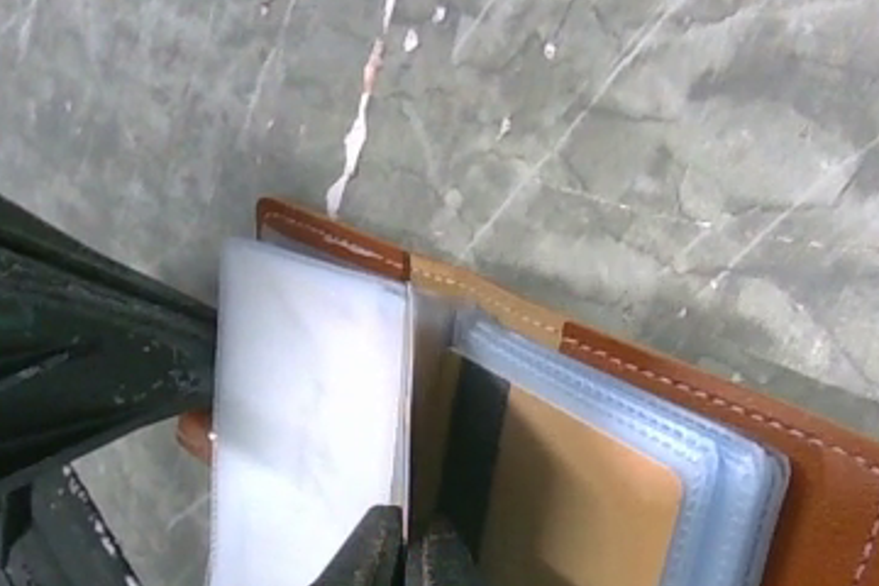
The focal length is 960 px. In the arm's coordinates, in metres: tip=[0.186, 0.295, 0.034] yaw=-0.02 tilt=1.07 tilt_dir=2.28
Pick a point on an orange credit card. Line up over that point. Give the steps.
Orange credit card: pixel (577, 523)
Going straight down, the gripper lands at: (473, 509)
Offset right in the picture ~ 0.024 m
Offset up in the picture ~ 0.003 m
Picture right, in the arm's axes = (cos(yaw), sin(yaw)) = (cos(-0.02), sin(-0.02)) = (1.000, -0.020)
Picture up, in the arm's axes = (-sin(yaw), cos(yaw)) = (0.020, 1.000)
Move = offset right * picture right + offset up * picture up = 0.024 * (1.000, -0.020) + 0.003 * (0.020, 1.000) = (0.024, 0.003) m
Target = tip + move = (0.186, 0.295) + (0.024, 0.003) = (0.210, 0.298) m
Distance to move = sqrt(0.024**2 + 0.003**2) = 0.024 m
Lined up before moving (within 0.02 m)? 0.024 >= 0.02, so no
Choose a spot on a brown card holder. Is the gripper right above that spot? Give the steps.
Brown card holder: pixel (836, 518)
Going straight down, the gripper lands at: (473, 509)
Offset right in the picture ~ 0.060 m
Offset up in the picture ~ 0.011 m
Picture right, in the arm's axes = (cos(yaw), sin(yaw)) = (cos(-0.02), sin(-0.02)) = (1.000, -0.020)
Picture up, in the arm's axes = (-sin(yaw), cos(yaw)) = (0.020, 1.000)
Move = offset right * picture right + offset up * picture up = 0.060 * (1.000, -0.020) + 0.011 * (0.020, 1.000) = (0.060, 0.010) m
Target = tip + move = (0.186, 0.295) + (0.060, 0.010) = (0.246, 0.305) m
Distance to move = sqrt(0.060**2 + 0.010**2) = 0.061 m
Lined up (within 0.02 m)? 0.061 >= 0.02, so no
